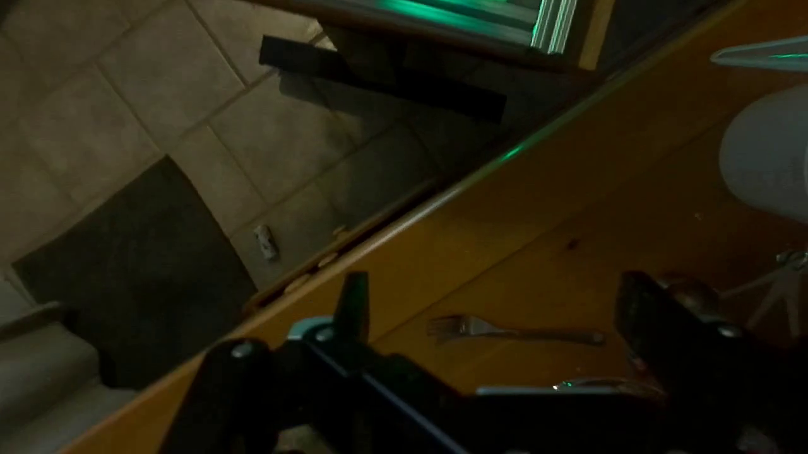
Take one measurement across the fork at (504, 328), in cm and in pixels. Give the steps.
Actual size ≈ 16.9 cm
Endpoints: (427, 327), (597, 331)
Size in pixels = √((597 − 427)² + (331 − 327)²) = 170 px
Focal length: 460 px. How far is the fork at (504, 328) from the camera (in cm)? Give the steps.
Depth = focal length × actual size ÷ size in pixels = 460 × 16.9 ÷ 170 = 45.7 cm
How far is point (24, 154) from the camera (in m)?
1.455
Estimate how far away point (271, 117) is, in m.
1.403
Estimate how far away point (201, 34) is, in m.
1.378
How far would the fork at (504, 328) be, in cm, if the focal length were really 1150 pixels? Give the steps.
Depth = focal length × actual size ÷ size in pixels = 1150 × 16.9 ÷ 170 = 114.3 cm
